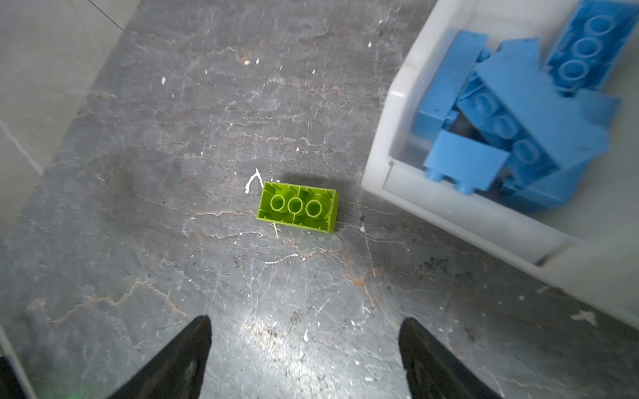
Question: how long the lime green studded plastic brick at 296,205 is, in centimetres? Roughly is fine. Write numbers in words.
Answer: Seven centimetres

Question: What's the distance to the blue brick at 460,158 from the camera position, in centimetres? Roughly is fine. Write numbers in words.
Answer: Eleven centimetres

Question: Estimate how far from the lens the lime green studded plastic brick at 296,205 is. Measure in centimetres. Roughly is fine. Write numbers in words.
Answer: Nineteen centimetres

